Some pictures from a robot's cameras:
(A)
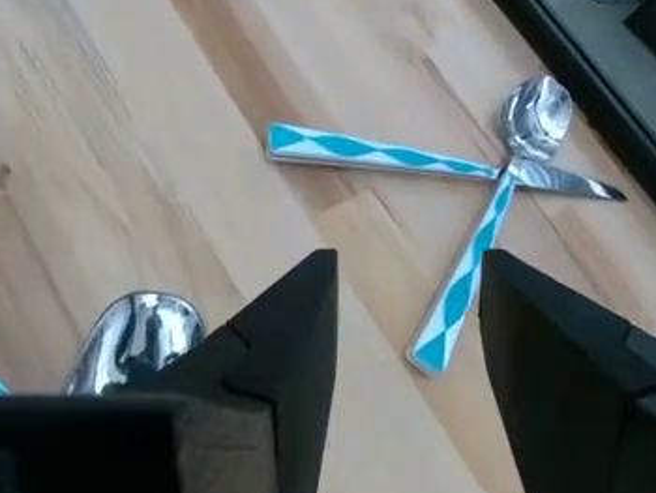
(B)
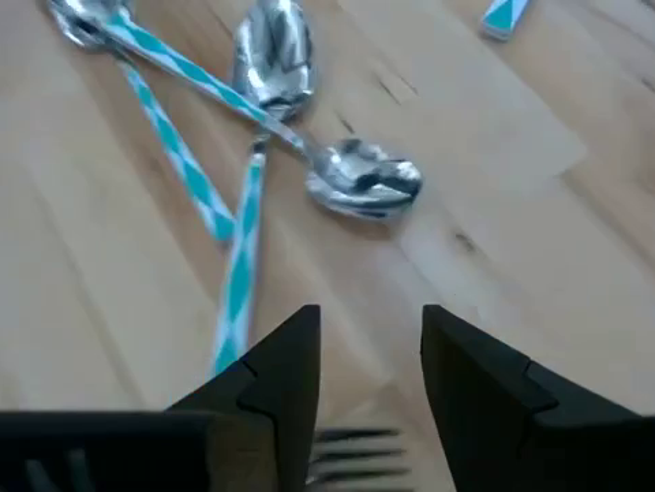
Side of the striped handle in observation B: left.
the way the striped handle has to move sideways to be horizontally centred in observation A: left.
